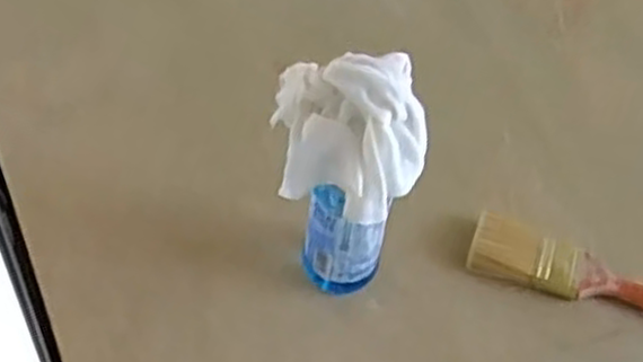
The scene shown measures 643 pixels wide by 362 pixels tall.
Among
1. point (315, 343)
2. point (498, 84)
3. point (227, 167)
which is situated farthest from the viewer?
point (498, 84)

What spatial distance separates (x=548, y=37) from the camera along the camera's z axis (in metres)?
0.91

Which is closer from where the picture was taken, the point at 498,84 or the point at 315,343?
the point at 315,343

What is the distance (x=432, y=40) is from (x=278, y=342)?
14.70 inches

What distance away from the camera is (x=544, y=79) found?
867 millimetres

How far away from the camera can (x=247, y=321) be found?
686 millimetres

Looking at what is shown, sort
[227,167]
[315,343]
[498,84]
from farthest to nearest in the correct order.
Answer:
[498,84]
[227,167]
[315,343]

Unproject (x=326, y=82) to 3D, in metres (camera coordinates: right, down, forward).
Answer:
(0.003, -0.063, 0.554)

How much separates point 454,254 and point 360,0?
32.1 centimetres

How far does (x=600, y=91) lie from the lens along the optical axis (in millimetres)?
857

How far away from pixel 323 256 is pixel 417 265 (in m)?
0.10

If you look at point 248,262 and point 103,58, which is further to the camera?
point 103,58

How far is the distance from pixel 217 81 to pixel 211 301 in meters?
0.23

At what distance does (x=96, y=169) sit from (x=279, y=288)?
19.6 centimetres

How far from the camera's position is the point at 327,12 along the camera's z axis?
90.4cm

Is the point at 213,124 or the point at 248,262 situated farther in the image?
the point at 213,124

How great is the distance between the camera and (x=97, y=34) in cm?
85.4

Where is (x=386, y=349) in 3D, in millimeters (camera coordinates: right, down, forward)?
(52, 133, 696)

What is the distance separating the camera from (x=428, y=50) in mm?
881

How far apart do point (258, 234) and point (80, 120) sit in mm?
200

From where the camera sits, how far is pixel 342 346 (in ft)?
2.27

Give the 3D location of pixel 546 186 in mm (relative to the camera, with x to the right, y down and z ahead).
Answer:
(204, 5, 781)

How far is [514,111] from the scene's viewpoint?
839 millimetres
